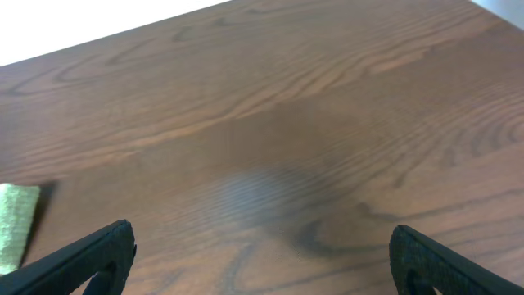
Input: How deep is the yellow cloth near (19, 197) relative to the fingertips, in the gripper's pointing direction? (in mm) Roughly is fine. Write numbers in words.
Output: One hundred eighty-four millimetres
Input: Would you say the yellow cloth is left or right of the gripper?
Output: Left
